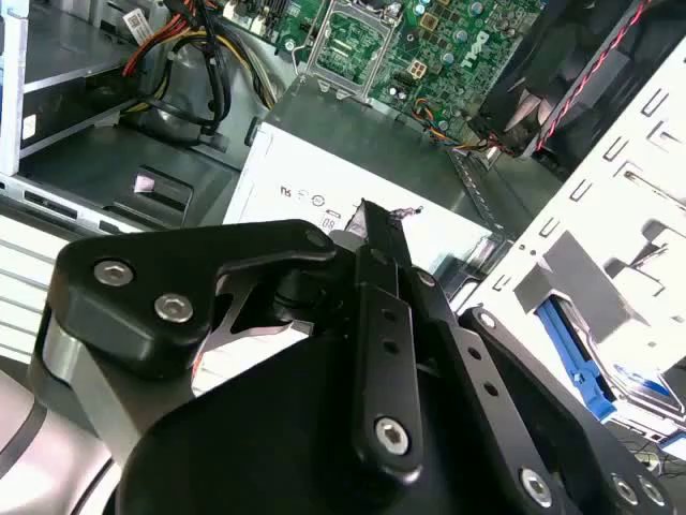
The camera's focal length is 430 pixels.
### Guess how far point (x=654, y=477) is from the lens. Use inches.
3.1 inches

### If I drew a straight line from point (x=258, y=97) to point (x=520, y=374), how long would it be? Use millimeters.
283 millimeters

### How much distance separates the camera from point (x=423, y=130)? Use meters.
0.343 meters

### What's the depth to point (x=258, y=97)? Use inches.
12.5 inches

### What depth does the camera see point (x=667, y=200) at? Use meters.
0.371 meters

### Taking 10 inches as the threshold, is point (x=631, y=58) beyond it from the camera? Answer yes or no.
no

